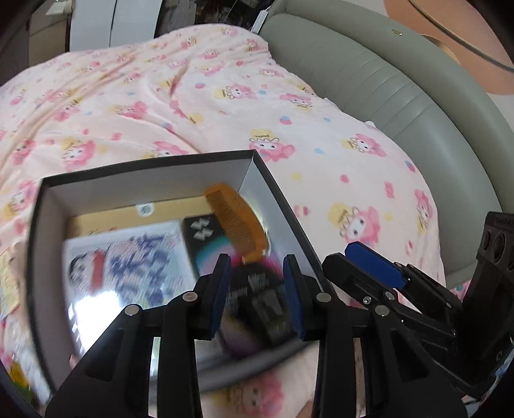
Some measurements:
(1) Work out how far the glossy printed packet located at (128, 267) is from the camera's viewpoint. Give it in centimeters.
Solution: 17.8 centimeters
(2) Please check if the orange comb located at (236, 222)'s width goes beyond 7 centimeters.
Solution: No
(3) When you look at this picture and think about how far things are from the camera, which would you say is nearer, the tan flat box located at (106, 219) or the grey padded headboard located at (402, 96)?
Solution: The tan flat box
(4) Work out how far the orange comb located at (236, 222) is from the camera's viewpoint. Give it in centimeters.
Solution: 25.4 centimeters
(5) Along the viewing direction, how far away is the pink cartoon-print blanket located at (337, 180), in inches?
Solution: 12.5 inches
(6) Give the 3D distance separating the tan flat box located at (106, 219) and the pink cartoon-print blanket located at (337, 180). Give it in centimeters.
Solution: 36.6 centimeters
